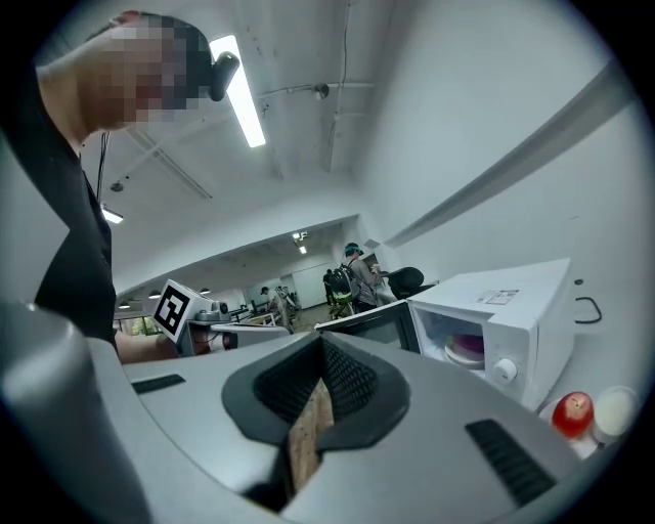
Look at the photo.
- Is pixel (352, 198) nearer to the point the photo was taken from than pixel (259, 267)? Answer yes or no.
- yes
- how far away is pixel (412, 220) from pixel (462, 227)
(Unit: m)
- About 0.63 m, straight-line.
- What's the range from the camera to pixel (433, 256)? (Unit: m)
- Roughly 1.74 m from the viewpoint.
